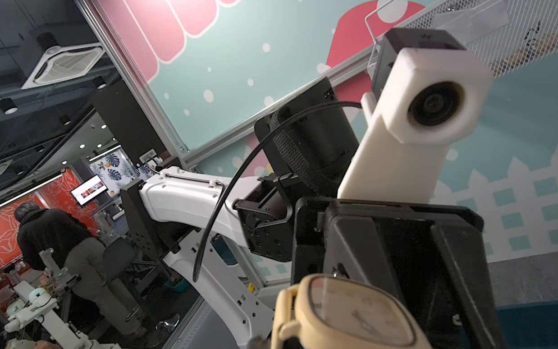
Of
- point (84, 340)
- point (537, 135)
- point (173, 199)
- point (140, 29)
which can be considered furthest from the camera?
point (84, 340)

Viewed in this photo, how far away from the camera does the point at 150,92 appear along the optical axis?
30.34 inches

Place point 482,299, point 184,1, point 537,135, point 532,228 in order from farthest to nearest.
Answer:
1. point 184,1
2. point 532,228
3. point 537,135
4. point 482,299

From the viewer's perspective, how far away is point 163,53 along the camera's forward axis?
2.337 ft

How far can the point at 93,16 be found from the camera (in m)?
0.713

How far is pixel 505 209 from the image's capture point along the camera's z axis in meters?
0.573

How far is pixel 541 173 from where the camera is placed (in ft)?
1.738

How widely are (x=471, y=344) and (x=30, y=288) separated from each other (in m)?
1.172

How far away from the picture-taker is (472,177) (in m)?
0.572

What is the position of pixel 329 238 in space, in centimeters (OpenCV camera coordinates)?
(2.6, 3.0, 15.4)

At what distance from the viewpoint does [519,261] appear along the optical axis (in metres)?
0.539

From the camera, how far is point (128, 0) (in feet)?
2.256

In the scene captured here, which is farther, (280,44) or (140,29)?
(140,29)

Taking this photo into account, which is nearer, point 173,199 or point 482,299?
point 482,299

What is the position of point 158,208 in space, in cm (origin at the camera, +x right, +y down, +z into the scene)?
(-16.3, 4.3, 40.2)

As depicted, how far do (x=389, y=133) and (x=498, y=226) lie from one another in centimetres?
58.0

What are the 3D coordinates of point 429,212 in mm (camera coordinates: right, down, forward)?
(80, 19, 163)

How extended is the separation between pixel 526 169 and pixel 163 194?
596mm

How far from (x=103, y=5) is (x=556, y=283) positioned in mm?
1026

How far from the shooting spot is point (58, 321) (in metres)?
0.887

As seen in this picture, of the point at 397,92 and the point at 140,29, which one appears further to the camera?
the point at 140,29

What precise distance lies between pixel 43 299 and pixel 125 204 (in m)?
0.741
